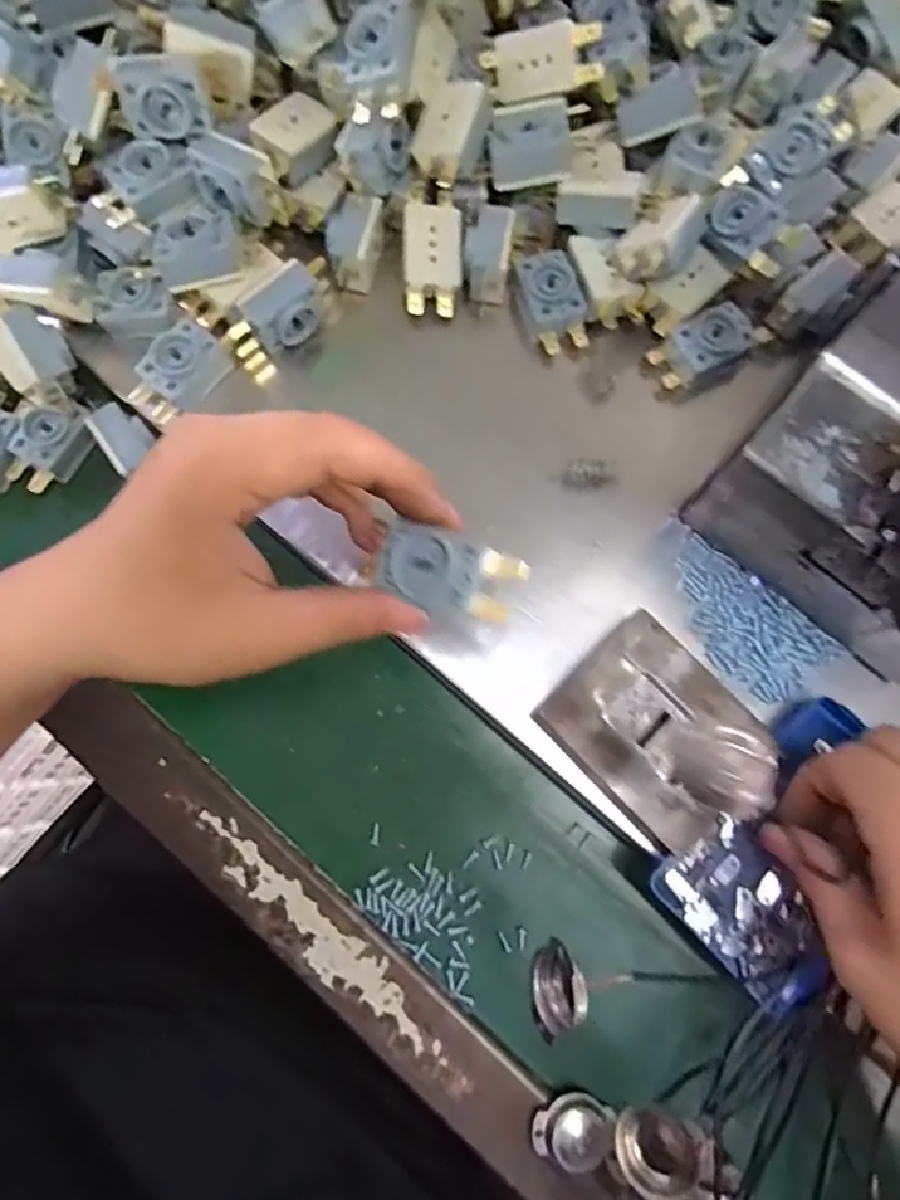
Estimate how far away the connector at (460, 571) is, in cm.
23.6
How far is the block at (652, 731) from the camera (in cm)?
30.5
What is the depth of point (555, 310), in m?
0.345
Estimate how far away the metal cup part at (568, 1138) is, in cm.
29.6
